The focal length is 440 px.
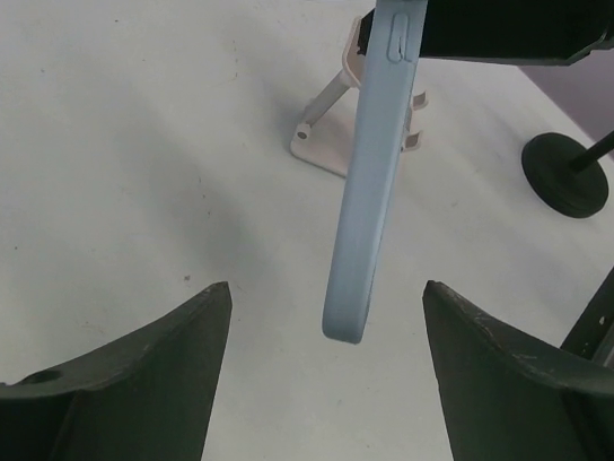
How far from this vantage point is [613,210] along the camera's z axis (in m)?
0.508

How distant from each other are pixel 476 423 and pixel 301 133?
1.115 ft

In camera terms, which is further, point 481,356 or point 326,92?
point 326,92

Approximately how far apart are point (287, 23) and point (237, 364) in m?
0.371

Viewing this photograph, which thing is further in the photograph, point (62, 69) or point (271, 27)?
point (271, 27)

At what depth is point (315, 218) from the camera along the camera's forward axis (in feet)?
1.267

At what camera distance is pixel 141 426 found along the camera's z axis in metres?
0.082

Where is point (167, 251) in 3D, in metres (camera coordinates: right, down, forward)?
(-0.104, 0.016, 0.336)

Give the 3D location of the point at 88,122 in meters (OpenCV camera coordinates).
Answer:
(-0.177, -0.088, 0.367)

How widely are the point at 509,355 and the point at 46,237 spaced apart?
0.323 m

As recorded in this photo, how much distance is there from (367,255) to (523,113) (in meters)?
0.517

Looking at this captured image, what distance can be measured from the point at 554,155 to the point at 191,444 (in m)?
0.520

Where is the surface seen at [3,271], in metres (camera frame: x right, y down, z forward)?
(-0.199, 0.027, 0.299)

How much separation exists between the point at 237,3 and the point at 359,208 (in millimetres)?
443

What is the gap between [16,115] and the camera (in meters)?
0.352

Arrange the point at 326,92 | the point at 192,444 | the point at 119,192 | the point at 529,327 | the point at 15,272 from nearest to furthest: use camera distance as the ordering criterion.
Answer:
the point at 192,444
the point at 15,272
the point at 119,192
the point at 326,92
the point at 529,327

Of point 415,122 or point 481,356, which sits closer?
point 481,356

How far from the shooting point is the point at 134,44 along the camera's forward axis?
0.416m

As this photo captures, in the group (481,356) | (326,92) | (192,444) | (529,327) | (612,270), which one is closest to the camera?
(481,356)

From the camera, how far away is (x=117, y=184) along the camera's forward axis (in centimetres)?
34.9

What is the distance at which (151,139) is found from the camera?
37.5 centimetres

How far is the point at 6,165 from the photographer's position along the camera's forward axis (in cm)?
33.2

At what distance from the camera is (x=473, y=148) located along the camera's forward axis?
0.485m
